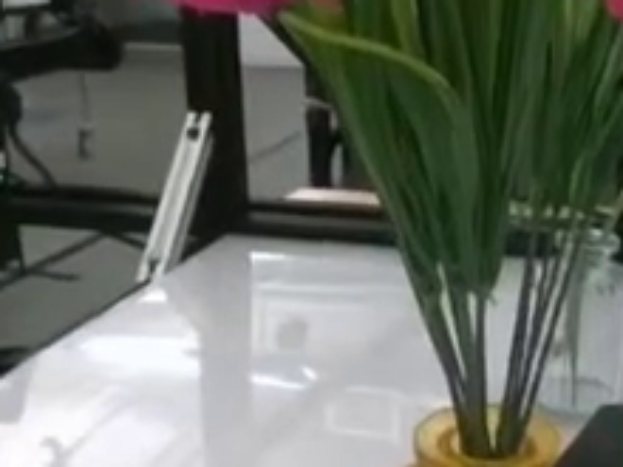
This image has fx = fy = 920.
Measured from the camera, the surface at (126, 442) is 19.1 inches away.
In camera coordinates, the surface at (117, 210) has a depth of 33.9 inches.
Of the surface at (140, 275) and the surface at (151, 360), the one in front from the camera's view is the surface at (151, 360).
